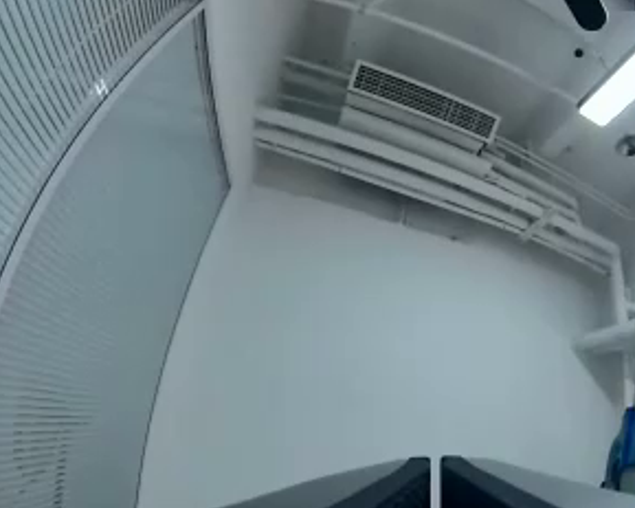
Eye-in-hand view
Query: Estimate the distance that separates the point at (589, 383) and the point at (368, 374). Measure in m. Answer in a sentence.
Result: The Euclidean distance from the point at (589, 383) to the point at (368, 374) measures 1.80 m.
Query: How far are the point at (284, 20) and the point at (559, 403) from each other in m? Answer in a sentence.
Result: The point at (559, 403) lies at a distance from the point at (284, 20) of about 3.03 m.
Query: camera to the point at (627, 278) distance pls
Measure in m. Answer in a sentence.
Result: The distance between the lens and the point at (627, 278) is 1.81 m.
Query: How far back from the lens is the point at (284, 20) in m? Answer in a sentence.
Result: The point at (284, 20) lies at roughly 1.78 m from the camera.
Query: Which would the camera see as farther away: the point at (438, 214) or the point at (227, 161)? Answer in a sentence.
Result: Of the pair the point at (438, 214) and the point at (227, 161), the one farther out is the point at (438, 214).
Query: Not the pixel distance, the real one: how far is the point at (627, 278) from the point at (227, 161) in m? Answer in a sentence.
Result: The real-world distance between the point at (627, 278) and the point at (227, 161) is approximately 2.86 m.
